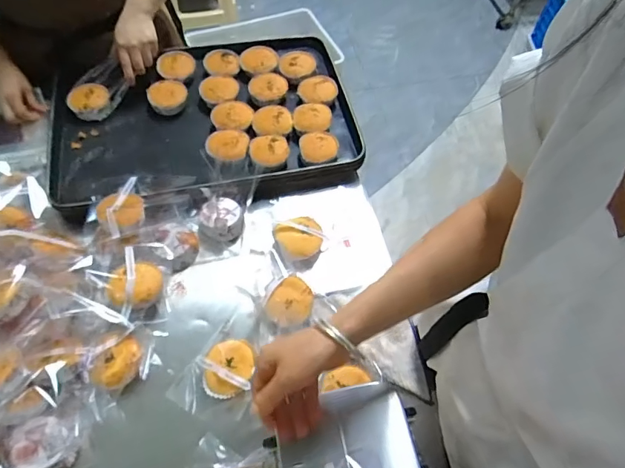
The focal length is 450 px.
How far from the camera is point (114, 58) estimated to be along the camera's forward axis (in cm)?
90.4

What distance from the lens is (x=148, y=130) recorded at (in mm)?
897

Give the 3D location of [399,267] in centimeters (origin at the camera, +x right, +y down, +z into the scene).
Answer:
(9.3, 3.5, 47.4)

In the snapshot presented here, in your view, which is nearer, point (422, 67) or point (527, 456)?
point (527, 456)

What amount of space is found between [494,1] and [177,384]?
101.43 inches

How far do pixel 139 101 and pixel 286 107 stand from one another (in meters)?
0.303

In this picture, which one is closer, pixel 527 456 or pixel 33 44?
pixel 527 456

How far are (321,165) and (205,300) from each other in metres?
0.326

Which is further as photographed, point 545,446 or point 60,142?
point 60,142

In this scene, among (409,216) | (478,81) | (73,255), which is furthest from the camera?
(478,81)

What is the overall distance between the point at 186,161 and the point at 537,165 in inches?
28.39

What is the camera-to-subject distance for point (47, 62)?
98.0cm

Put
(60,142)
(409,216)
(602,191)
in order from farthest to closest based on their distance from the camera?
1. (409,216)
2. (60,142)
3. (602,191)

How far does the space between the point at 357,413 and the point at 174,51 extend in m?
0.830

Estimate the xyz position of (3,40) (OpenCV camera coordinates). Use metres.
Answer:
(-0.642, -0.402, 0.934)

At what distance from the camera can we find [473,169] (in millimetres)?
1795

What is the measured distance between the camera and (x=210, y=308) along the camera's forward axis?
29.09 inches

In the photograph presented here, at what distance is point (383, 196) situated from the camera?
1.762m

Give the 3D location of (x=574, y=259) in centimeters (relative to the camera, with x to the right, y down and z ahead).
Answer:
(17.3, 1.7, 29.4)

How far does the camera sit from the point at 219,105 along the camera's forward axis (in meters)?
0.900

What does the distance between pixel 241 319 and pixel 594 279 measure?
21.51 inches

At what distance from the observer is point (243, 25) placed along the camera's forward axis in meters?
1.920

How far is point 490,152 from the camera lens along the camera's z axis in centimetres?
182.6
